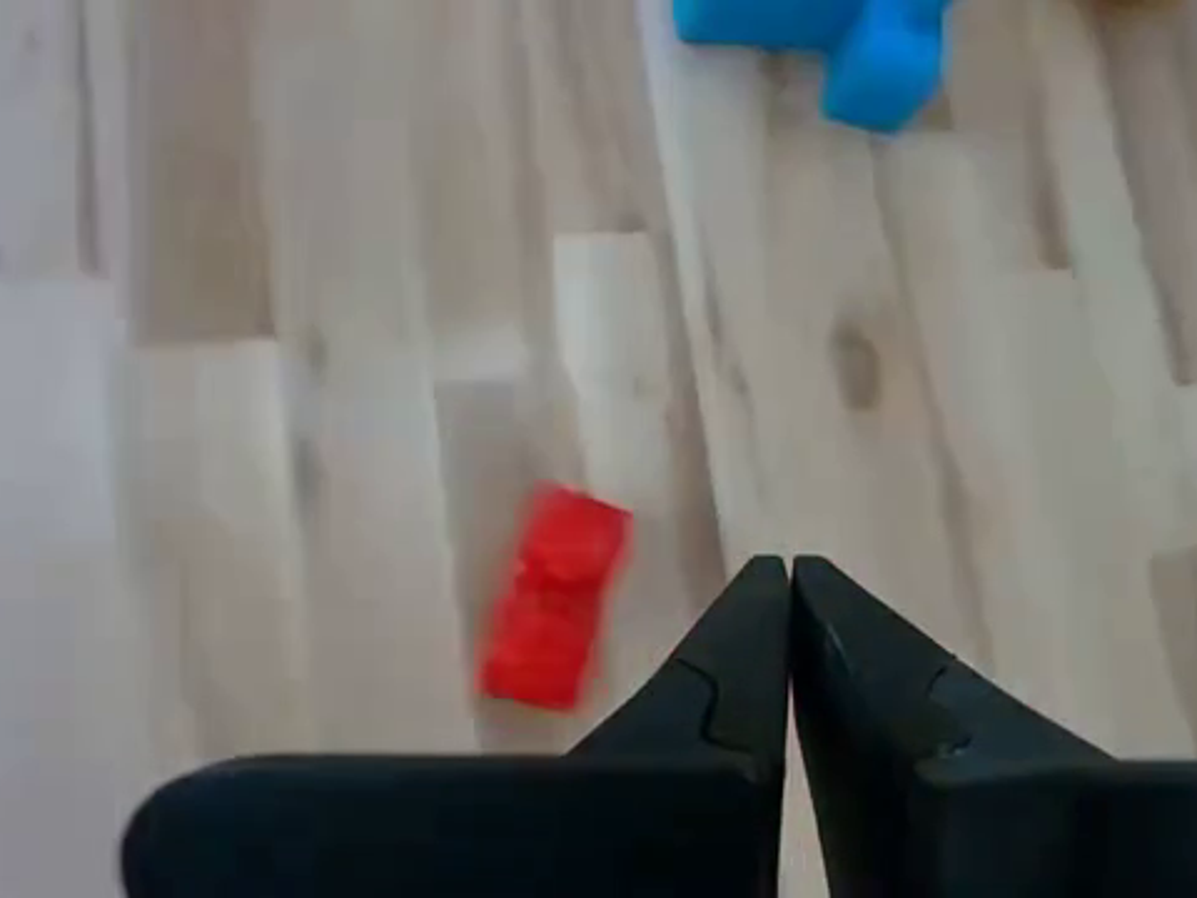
[request] Not the length, the width: how wide is the red block? Answer in metres. Tell me briefly.
[reply] roughly 0.032 m
[request] Can you estimate how long the red block is? Answer in metres. Tell me briefly.
[reply] Roughly 0.065 m at its longest.
[request] What's the camera's distance to the red block? Answer in metres. Answer in a sentence.
[reply] The depth is 0.244 m.
